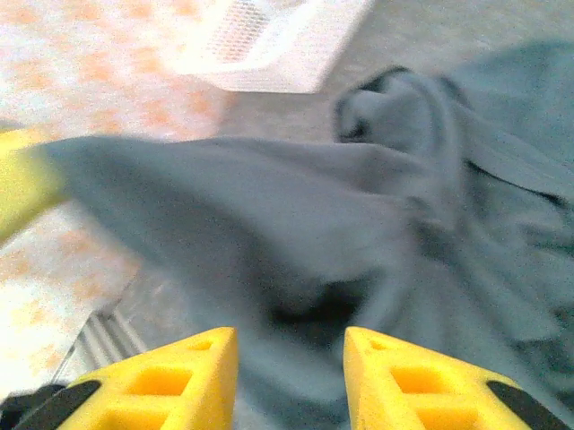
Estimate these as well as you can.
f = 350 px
The lateral correction needed for the cloth at (459, 199) is to the right.
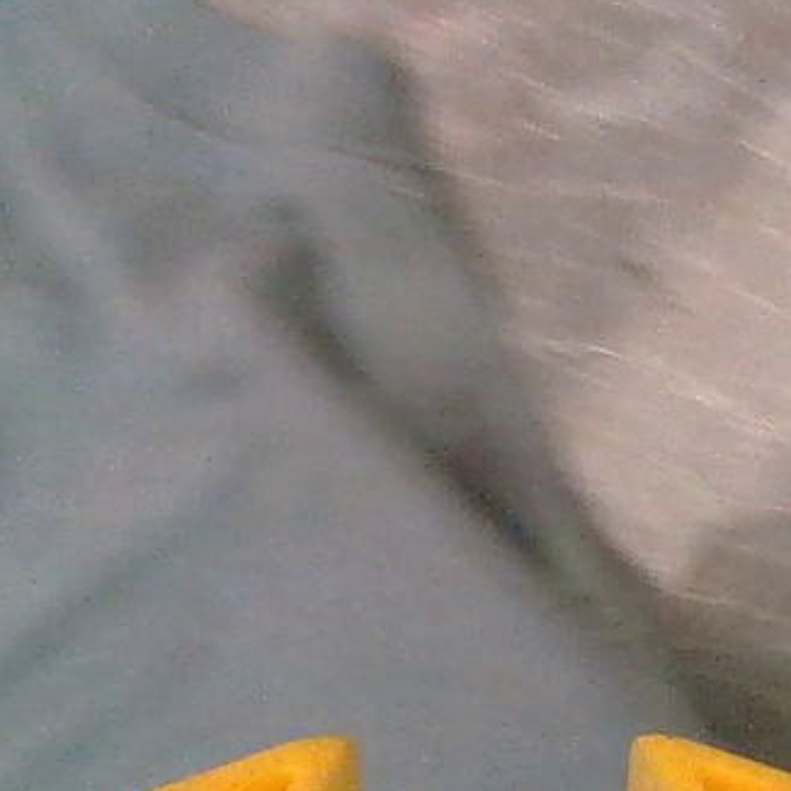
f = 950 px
The lateral correction needed for the cloth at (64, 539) is to the left.
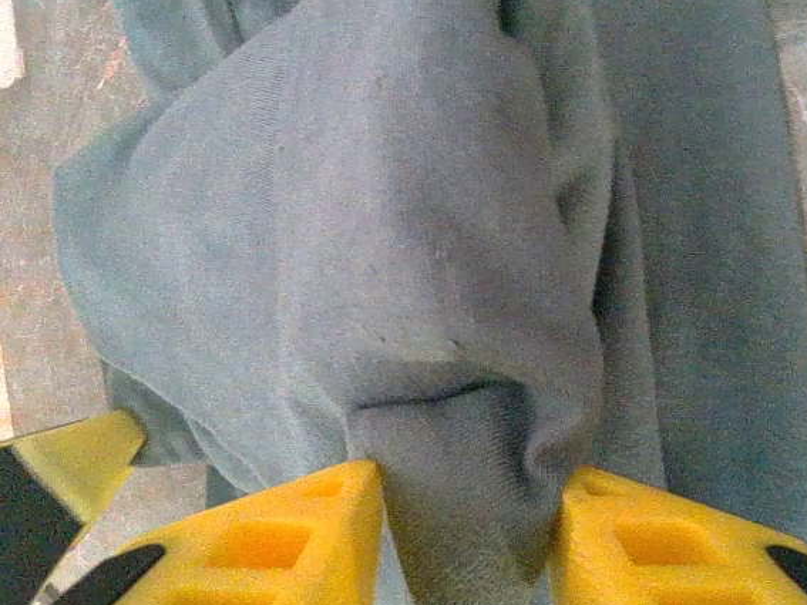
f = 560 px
The lateral correction needed for the cloth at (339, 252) is to the left.
